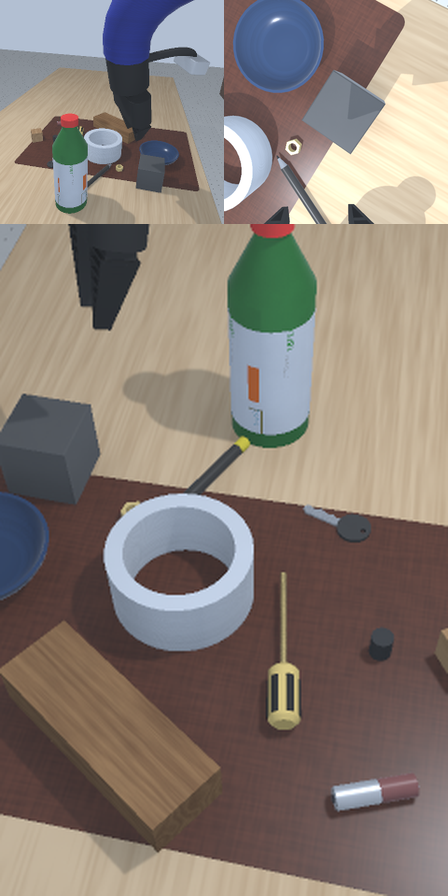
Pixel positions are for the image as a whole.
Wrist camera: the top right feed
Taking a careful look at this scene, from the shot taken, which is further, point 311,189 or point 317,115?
point 311,189

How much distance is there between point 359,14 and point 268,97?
0.465 feet

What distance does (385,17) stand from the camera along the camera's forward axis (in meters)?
0.261

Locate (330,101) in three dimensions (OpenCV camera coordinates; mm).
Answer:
(-5, -9, 223)

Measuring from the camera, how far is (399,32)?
260mm

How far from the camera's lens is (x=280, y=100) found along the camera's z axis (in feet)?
0.953

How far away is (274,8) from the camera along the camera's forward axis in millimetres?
266

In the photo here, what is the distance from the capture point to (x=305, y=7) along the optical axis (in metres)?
0.248

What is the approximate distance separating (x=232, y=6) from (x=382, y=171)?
0.263 meters

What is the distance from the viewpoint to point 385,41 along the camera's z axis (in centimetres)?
26.3

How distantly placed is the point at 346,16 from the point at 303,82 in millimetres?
88

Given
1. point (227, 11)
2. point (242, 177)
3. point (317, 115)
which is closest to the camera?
point (317, 115)

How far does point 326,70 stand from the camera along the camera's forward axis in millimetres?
277

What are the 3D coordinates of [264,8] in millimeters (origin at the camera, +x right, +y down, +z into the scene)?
(-79, -113, 265)

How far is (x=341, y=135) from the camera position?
0.224 m

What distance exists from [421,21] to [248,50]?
192 mm

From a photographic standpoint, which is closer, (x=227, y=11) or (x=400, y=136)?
(x=400, y=136)
